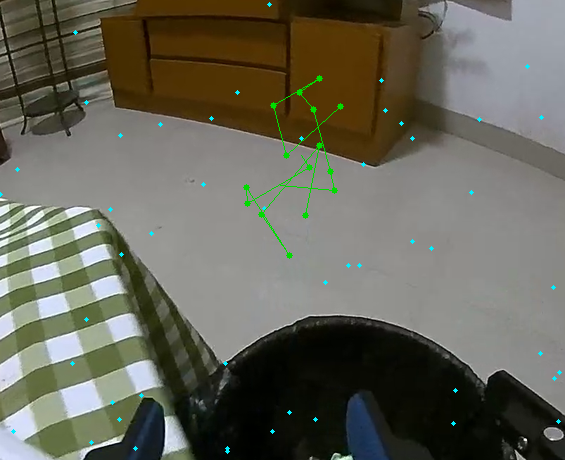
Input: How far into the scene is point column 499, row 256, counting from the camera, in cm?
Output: 111.7
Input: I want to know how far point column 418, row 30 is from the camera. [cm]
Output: 143.6
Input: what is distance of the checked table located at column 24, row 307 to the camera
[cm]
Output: 17.2
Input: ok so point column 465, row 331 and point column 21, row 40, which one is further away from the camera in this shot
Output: point column 21, row 40
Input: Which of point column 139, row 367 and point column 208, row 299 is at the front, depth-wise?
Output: point column 139, row 367
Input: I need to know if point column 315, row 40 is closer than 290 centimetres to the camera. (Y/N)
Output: Y.
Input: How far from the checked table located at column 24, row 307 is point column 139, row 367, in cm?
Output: 7.0
